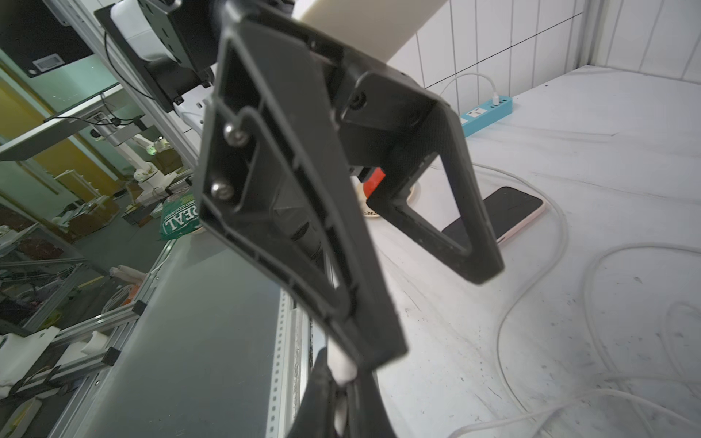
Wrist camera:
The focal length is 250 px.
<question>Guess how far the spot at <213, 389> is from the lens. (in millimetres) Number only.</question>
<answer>391</answer>
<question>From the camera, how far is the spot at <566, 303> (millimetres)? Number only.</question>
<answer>287</answer>
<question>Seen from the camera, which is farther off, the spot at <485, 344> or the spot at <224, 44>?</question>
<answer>spot at <485, 344></answer>
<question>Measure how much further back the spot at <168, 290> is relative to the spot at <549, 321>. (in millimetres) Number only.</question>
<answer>362</answer>
